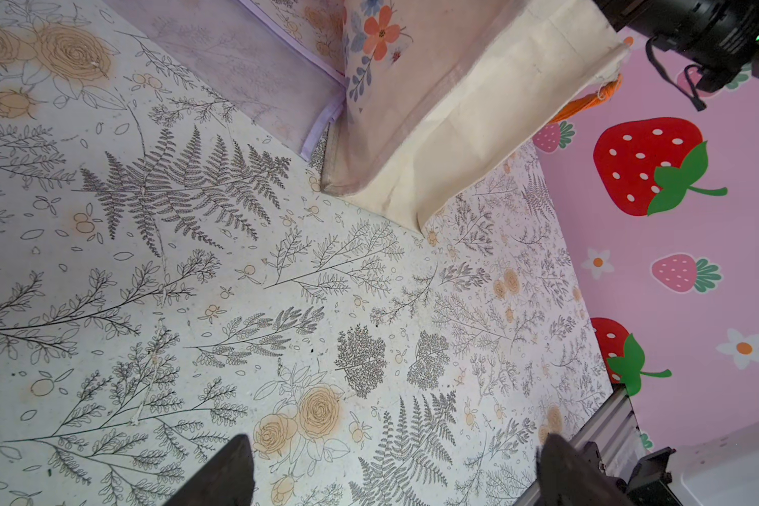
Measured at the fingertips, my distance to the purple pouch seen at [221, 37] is 0.380 m.
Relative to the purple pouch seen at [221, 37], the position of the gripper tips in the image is lower.
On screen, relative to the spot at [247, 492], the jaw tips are higher.
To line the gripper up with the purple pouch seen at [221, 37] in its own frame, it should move 0.174 m to the left and 0.113 m up.
